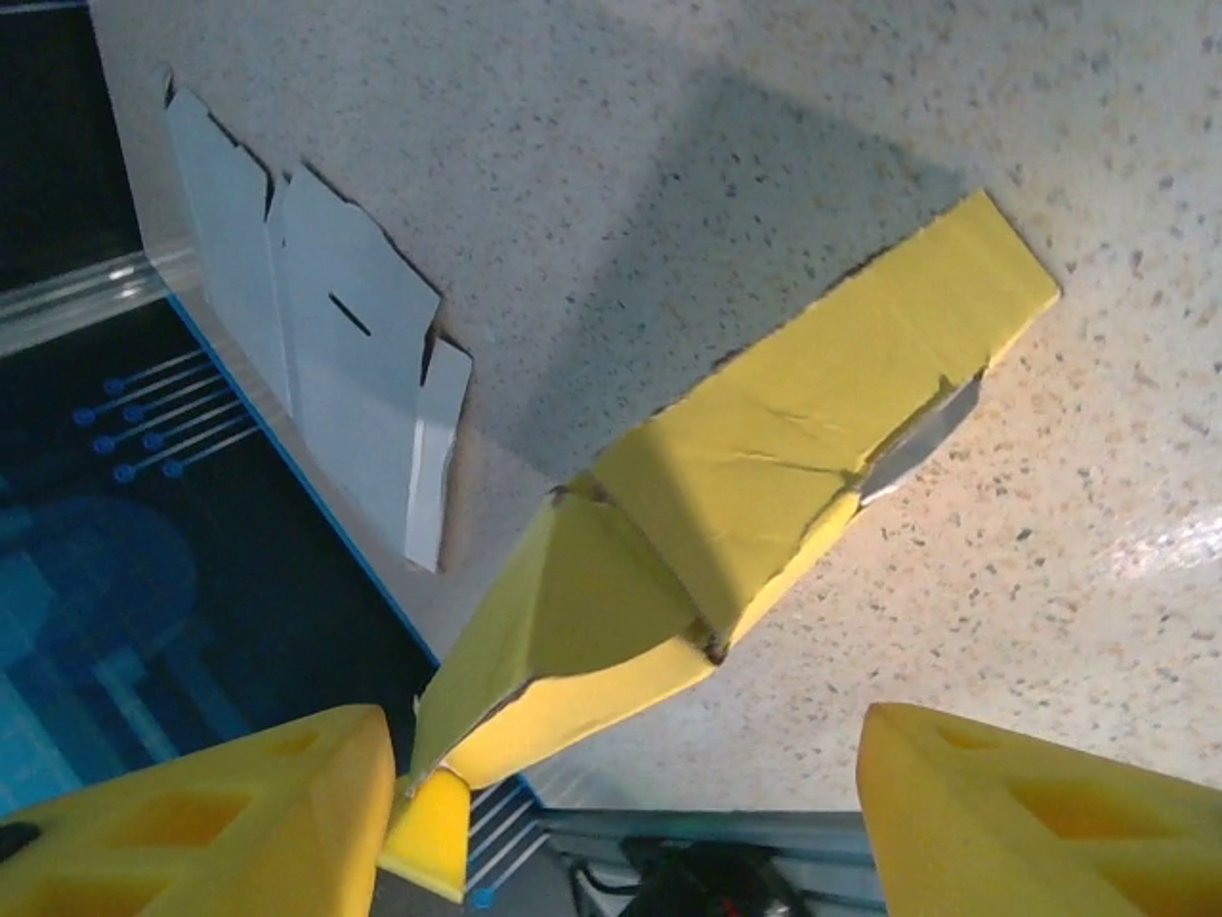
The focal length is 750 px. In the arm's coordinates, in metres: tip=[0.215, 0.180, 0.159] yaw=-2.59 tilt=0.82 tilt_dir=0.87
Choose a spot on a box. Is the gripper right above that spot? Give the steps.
Box: pixel (812, 430)
Spot straight below the gripper: (755, 623)
Offset right in the picture ≈ -0.013 m (measured in the arm's xy plane; from this camera angle, the point appears right of the landing spot)
Offset up in the picture ≈ 0.011 m
Picture right, in the arm's axes = (cos(yaw), sin(yaw)) = (cos(-2.59), sin(-2.59)) = (-0.852, -0.524)
Picture up, in the arm's axes = (-sin(yaw), cos(yaw)) = (0.524, -0.852)
Move = offset right · picture right + offset up · picture up = -0.013 · (-0.852, -0.524) + 0.011 · (0.524, -0.852) = (0.017, -0.003) m
Goal = tip + move = (0.215, 0.180) + (0.017, -0.003) = (0.232, 0.177) m
Length of the move = √(0.017² + (-0.003)²) = 0.017 m
Lined up (within 0.02 m)? 0.017 < 0.02, so yes
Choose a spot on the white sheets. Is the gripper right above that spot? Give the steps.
White sheets: pixel (325, 354)
Spot straight below the gripper: (755, 623)
Offset right in the picture ≈ -0.392 m
Offset up in the picture ≈ -0.159 m (measured in the arm's xy plane; from this camera angle, the point appears above the landing spot)
Picture right, in the arm's axes = (cos(yaw), sin(yaw)) = (cos(-2.59), sin(-2.59)) = (-0.852, -0.524)
Picture up, in the arm's axes = (-sin(yaw), cos(yaw)) = (0.524, -0.852)
Move = offset right · picture right + offset up · picture up = -0.392 · (-0.852, -0.524) + (-0.159) · (0.524, -0.852) = (0.251, 0.341) m
Goal = tip + move = (0.215, 0.180) + (0.251, 0.341) = (0.466, 0.521) m
Length of the move = √(0.251² + 0.341²) = 0.423 m
Lined up (within 0.02 m)? 0.423 ≥ 0.02, so no
